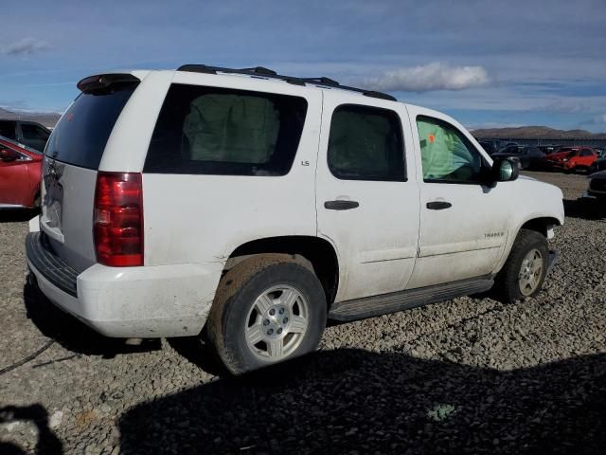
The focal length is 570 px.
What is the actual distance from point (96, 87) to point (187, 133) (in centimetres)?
76

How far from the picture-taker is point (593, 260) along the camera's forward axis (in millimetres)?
7512

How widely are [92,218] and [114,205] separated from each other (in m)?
0.19

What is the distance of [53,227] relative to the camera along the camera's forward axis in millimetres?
3725

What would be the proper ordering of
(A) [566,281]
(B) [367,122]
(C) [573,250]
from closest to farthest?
(B) [367,122] < (A) [566,281] < (C) [573,250]

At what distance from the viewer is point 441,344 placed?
4461 mm

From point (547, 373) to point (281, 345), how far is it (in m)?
1.87

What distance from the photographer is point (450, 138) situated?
477 cm

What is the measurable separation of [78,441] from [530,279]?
437 centimetres

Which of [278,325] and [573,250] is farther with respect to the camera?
[573,250]

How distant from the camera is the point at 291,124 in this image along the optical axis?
3.69 metres

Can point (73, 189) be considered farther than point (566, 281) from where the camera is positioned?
No

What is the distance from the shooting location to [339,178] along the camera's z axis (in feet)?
12.5

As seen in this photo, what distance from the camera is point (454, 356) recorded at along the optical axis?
13.9ft

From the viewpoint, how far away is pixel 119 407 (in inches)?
132

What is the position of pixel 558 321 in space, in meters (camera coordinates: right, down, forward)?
(2.28, 0.84, 5.05)

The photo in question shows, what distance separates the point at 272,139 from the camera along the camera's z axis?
3600mm

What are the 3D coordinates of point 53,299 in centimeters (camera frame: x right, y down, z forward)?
(-153, 44, 346)

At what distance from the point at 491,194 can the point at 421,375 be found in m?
1.84

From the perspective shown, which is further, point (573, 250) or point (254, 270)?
point (573, 250)

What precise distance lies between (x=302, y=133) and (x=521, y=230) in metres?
2.80

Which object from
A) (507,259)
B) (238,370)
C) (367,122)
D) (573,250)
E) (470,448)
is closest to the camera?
(470,448)

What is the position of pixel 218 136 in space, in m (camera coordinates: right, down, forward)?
(-0.51, -0.55, 3.41)
